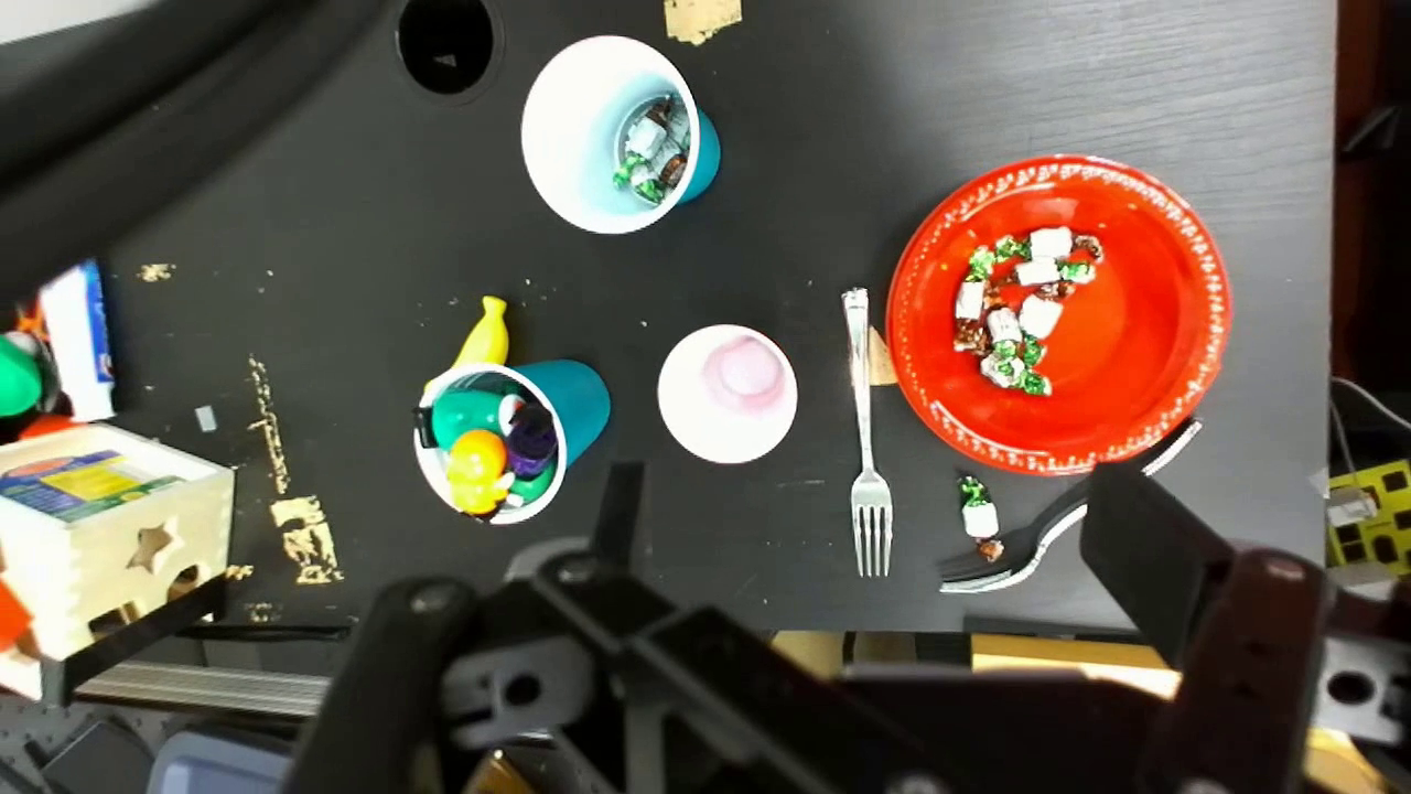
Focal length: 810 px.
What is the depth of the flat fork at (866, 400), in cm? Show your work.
Real size ≈ 19.9 cm
Edges: (862, 288), (874, 576)
Apparent size = √((874 − 862)² + (576 − 288)²) = 288 px
Distance = focal length × real size ÷ apparent size = 810 × 19.9 ÷ 288 = 56.0 cm
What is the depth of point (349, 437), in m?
0.642
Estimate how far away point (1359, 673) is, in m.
0.113
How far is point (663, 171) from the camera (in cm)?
50.4
